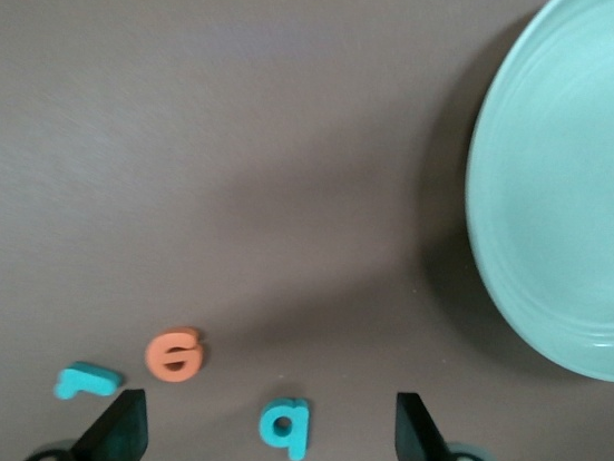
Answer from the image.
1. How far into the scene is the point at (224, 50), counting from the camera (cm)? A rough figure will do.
19
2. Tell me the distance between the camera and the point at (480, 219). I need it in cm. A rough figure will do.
19
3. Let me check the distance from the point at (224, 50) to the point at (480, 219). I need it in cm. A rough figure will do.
14
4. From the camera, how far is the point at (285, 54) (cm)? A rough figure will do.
20
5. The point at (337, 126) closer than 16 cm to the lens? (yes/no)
no
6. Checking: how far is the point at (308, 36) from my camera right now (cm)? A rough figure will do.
20
